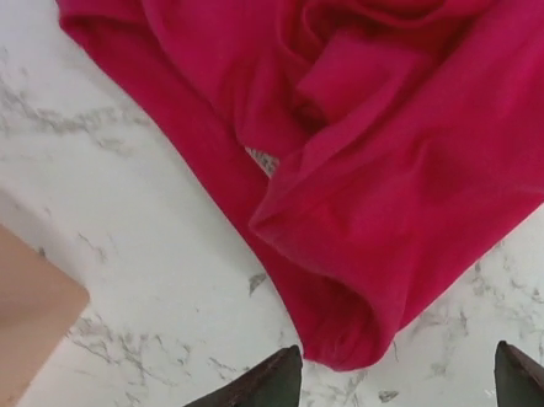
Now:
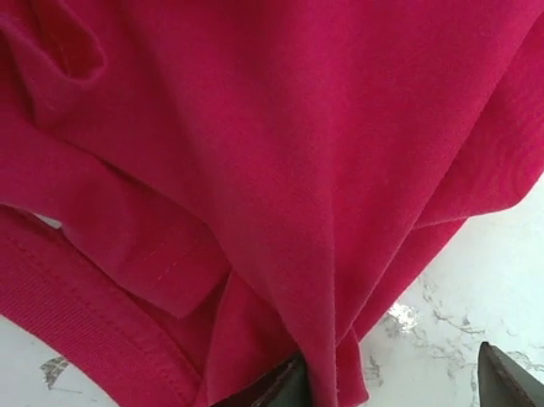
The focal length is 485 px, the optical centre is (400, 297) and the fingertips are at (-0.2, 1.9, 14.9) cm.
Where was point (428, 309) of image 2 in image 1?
[507, 277]
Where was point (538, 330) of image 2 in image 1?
out of view
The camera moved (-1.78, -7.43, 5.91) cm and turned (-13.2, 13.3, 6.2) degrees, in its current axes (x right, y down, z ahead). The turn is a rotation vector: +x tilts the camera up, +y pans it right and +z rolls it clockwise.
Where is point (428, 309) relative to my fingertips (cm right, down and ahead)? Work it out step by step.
Same point in image 1: (507, 277)
Lens distortion: small
With the camera's turn undone = (507, 277) rotated by (13.2, -13.3, -6.2) degrees = (385, 158)
Shift in y = 158 - 309 = -151 px
Pixels from centre = 158 - 297 = -139 px
Depth = (focal length * move down - pixels from centre * move ahead) / shift = (485 * (-7.43) - (-139) * 5.91) / (-151) = (-3603.55 - (-821.49)) / (-151) = -2782.06 / (-151) = 18.4 cm
Right of the camera = (x - centre x) * depth / focal length = (428 - 400) * 18.4 / 485 = 1.1 cm
Down from the camera = (y - centre y) * depth / focal length = (309 - 297) * 18.4 / 485 = 0.5 cm
Offset = (right, down, depth) - fingertips = (1.1, 0.5, 18.4) - (-0.2, 1.9, 14.9) = (1.3, -1.4, 3.5) cm
Between the fingers? no
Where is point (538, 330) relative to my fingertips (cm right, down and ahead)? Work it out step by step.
Same point in image 1: out of view, so can't triangulate
Depth by eye ~ 20.1 cm
Right of the camera = (x - centre x) * depth / focal length = (538 - 400) * 20.1 / 485 = 5.7 cm
Down from the camera = (y - centre y) * depth / focal length = (330 - 297) * 20.1 / 485 = 1.4 cm
Offset = (right, down, depth) - fingertips = (5.7, 1.4, 20.1) - (-0.2, 1.9, 14.9) = (5.9, -0.5, 5.2) cm
Between the fingers? no
